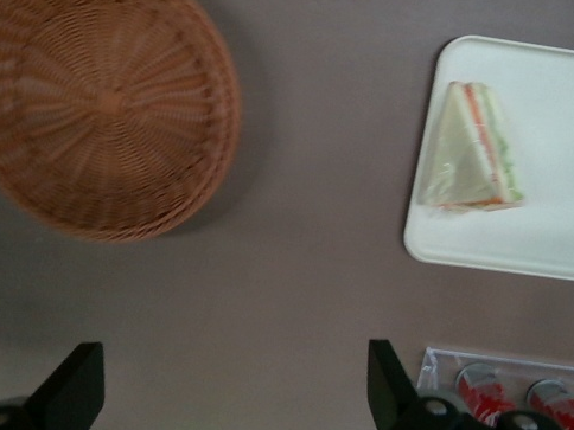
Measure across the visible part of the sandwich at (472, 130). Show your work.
Physical span ≈ 14.5 cm
Opposite edges: (472, 83), (472, 207)
Span in the image = 207 − 83 = 124 px
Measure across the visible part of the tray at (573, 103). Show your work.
Physical span ≈ 26.9 cm
Opposite edges: (538, 275), (567, 50)
Span in the image = √((567 − 538)² + (275 − 50)²) = 227 px
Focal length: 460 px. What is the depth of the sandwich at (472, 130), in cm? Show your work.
Distance = focal length × physical span ÷ span in the image = 460 × 14.5 ÷ 124 = 53.8 cm
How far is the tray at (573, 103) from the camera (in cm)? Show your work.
Distance = focal length × physical span ÷ span in the image = 460 × 26.9 ÷ 227 = 54.5 cm
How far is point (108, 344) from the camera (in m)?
0.590
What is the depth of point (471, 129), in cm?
52.3
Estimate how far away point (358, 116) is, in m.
0.524
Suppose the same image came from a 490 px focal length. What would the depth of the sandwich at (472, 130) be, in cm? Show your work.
Distance = focal length × physical span ÷ span in the image = 490 × 14.5 ÷ 124 = 57.3 cm
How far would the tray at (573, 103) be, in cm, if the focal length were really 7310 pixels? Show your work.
Distance = focal length × physical span ÷ span in the image = 7310 × 26.9 ÷ 227 = 866.3 cm
